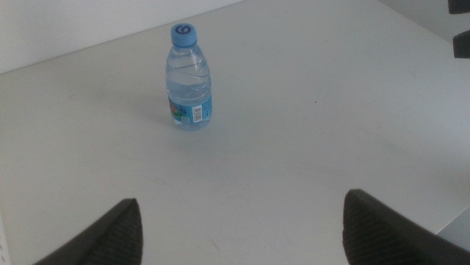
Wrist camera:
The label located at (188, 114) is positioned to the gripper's left.
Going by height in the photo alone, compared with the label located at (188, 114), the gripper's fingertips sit lower.
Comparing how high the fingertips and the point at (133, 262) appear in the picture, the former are higher.
